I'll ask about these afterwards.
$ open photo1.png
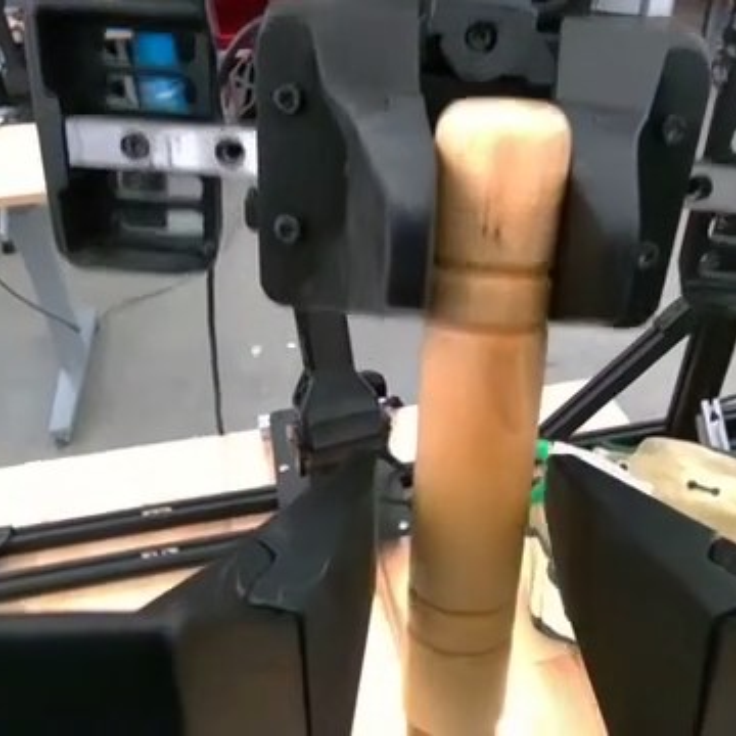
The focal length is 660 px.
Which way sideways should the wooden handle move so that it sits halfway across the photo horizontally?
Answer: Left.
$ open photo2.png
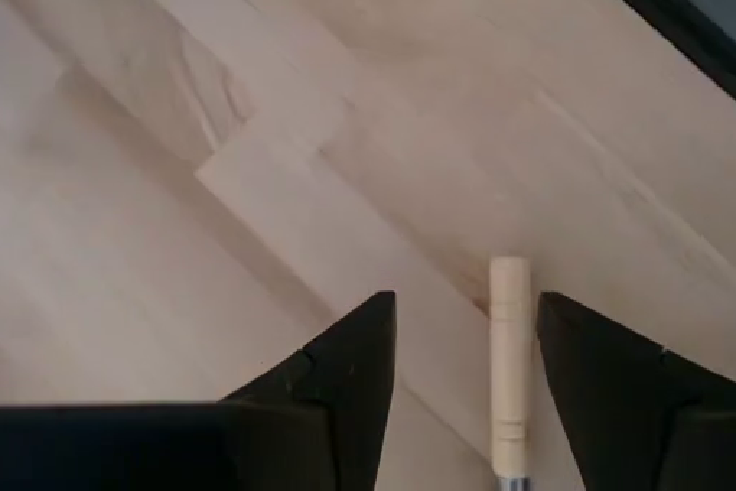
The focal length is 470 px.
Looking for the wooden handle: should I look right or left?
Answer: Right.
